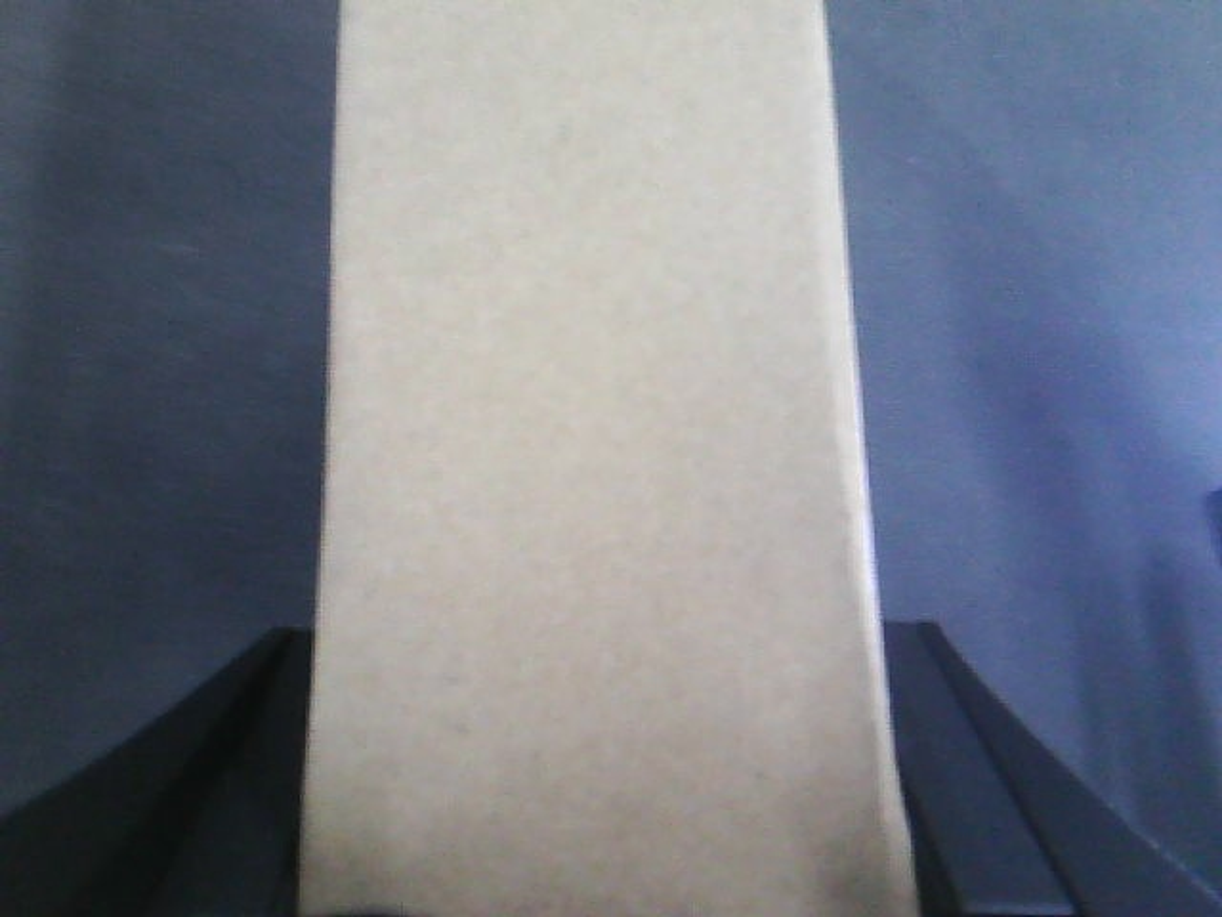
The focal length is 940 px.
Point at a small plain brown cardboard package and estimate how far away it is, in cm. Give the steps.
Pixel: (600, 698)
Endpoints: (329, 458), (862, 458)
Apparent size = 862 - 329 = 533 px
Physical size ≈ 4.7 cm
Depth = focal length · physical size / apparent size = 940 · 4.7 / 533 = 8.3 cm
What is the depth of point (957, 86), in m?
0.487
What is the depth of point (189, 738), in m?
0.079
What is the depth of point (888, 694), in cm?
8.2
